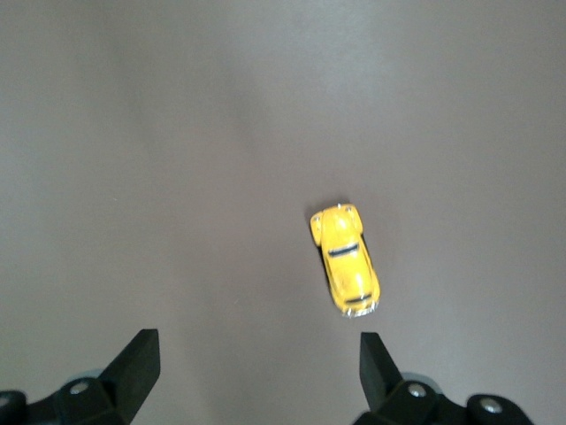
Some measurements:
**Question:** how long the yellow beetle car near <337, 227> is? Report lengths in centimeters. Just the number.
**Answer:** 10.9

